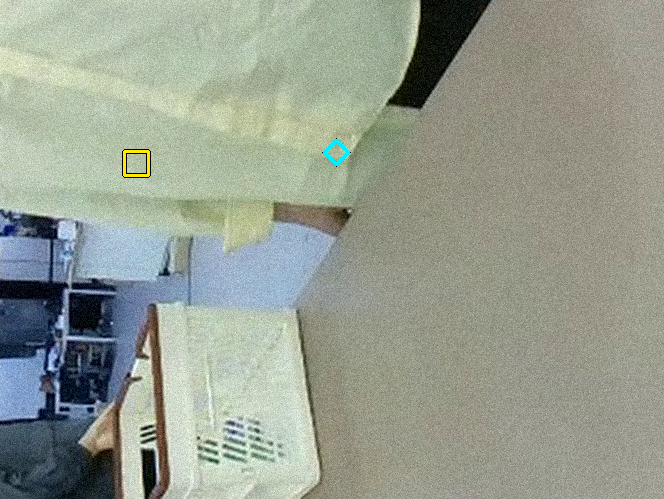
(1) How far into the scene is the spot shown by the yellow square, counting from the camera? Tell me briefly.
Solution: About 31.6 inches.
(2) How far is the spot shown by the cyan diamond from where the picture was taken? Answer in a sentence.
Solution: It's about 33.6 inches away.
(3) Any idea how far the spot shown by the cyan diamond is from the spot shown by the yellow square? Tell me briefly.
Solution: Straight line: 7.9 inches.
